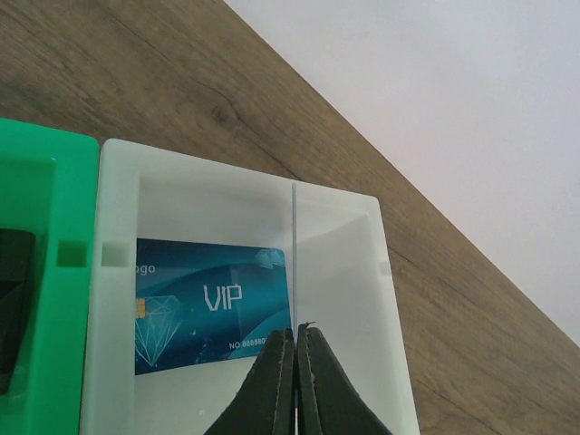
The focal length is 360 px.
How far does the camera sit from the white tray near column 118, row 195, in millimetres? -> Around 101 millimeters
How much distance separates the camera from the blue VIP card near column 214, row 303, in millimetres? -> Around 175 millimeters
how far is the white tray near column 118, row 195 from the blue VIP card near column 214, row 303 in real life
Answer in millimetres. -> Around 89 millimeters
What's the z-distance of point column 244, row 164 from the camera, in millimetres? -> Around 231 millimeters
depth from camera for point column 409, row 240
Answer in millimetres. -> Around 314 millimeters
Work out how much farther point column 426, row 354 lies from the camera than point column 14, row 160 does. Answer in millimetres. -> Around 189 millimeters
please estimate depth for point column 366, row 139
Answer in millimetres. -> Around 323 millimeters
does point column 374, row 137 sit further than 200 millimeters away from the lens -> Yes
